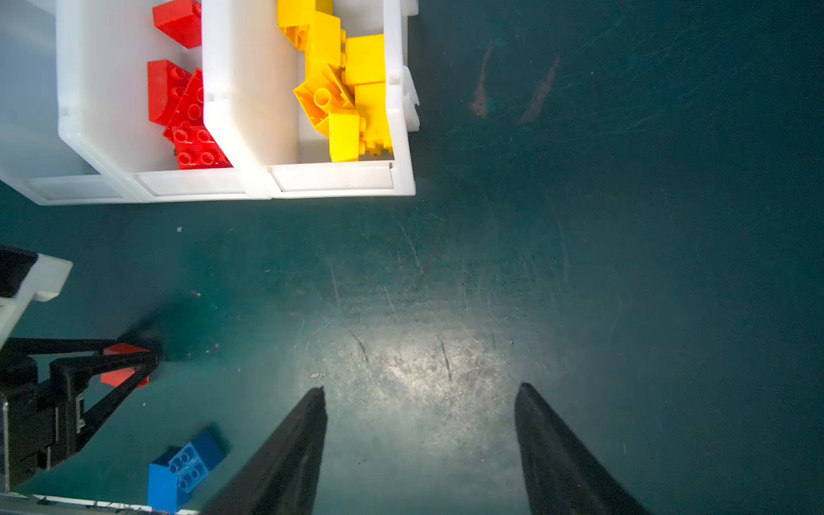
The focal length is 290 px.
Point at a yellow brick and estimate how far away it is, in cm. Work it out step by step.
Location: (365, 65)
Edge pixels: (362, 36), (364, 83)
Apparent size = √((364 - 362)² + (83 - 36)²) = 47 px
Real size ≈ 3.3 cm
Depth = focal length × real size / apparent size = 290 × 3.3 / 47 = 20.4 cm
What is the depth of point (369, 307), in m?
0.252
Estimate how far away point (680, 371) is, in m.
0.215
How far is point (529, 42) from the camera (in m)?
0.230
